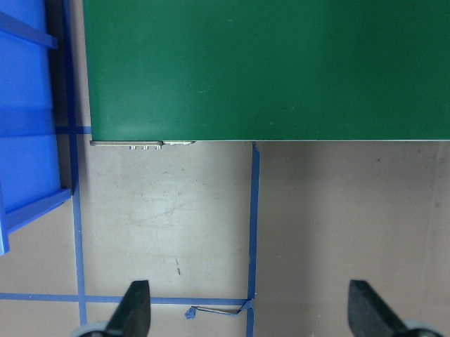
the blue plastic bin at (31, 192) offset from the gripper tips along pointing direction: 0.206 metres
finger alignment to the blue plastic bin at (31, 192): 0.233 metres left and 0.008 metres up
